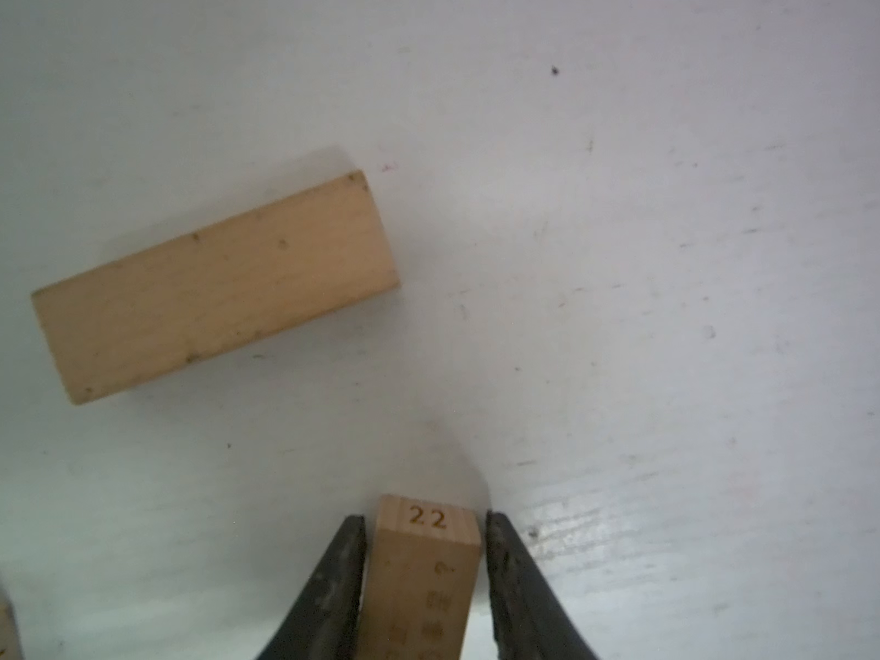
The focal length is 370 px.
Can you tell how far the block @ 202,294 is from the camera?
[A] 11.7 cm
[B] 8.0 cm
B

